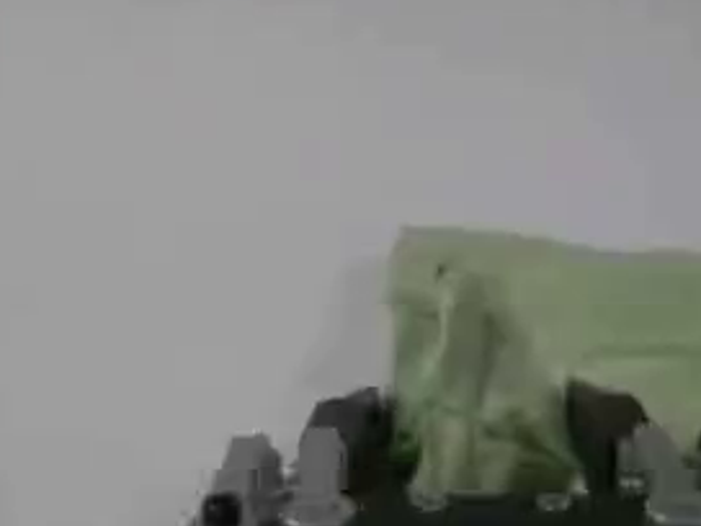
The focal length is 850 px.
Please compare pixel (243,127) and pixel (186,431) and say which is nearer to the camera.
pixel (186,431)
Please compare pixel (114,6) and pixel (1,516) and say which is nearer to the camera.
pixel (1,516)
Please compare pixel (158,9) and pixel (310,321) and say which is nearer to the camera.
pixel (310,321)
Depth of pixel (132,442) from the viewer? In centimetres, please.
approx. 23.5 cm
